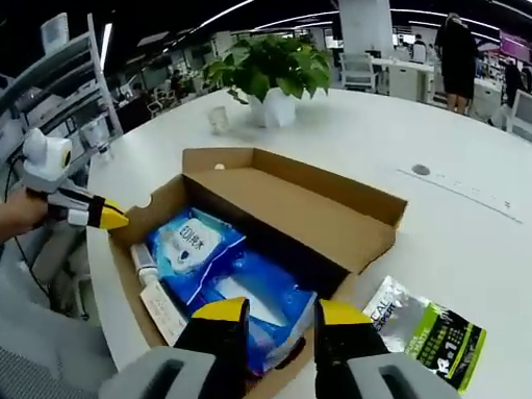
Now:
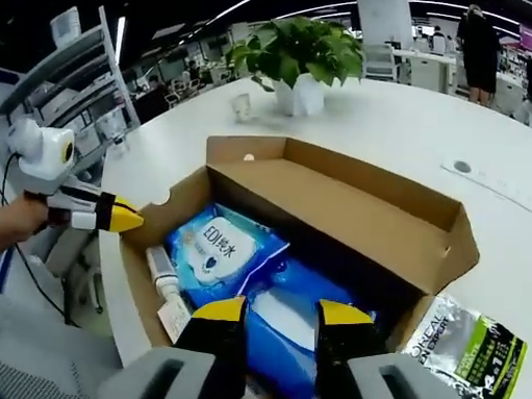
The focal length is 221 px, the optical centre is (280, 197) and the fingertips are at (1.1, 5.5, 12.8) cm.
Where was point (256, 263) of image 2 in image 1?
[218, 251]
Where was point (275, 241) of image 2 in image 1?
[234, 234]
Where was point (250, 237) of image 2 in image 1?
[216, 232]
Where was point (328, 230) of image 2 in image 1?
[280, 227]
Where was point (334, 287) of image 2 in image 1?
[282, 271]
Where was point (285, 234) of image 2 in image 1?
[244, 230]
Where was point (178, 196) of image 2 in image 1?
[158, 200]
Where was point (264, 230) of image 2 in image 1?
[227, 226]
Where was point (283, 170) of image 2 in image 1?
[249, 177]
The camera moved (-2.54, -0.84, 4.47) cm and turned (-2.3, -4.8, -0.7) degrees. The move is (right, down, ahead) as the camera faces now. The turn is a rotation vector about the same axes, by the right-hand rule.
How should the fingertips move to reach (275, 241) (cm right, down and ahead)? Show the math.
In image 1: (234, 234)
Lens distortion: too large to triangulate
Depth ≈ 19.6 cm
Right of the camera = (x - centre x) × depth / focal length = (275 - 280) × 19.6 / 221 = -0.4 cm
Down from the camera = (y - centre y) × depth / focal length = (241 - 197) × 19.6 / 221 = 3.9 cm
Offset = (right, down, depth) - fingertips = (-0.4, 3.9, 19.6) - (1.1, 5.5, 12.8) = (-1.5, -1.6, 6.8) cm
Would the fingertips close on that exact spot? no
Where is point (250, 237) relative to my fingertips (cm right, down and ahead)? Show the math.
In image 1: (216, 232)
Lens distortion: too large to triangulate
Depth ≈ 22.3 cm
Right of the camera = (x - centre x) × depth / focal length = (250 - 280) × 22.3 / 221 = -3.0 cm
Down from the camera = (y - centre y) × depth / focal length = (237 - 197) × 22.3 / 221 = 4.0 cm
Offset = (right, down, depth) - fingertips = (-3.0, 4.0, 22.3) - (1.1, 5.5, 12.8) = (-4.1, -1.5, 9.5) cm
Would the fingertips close on that exact spot? no
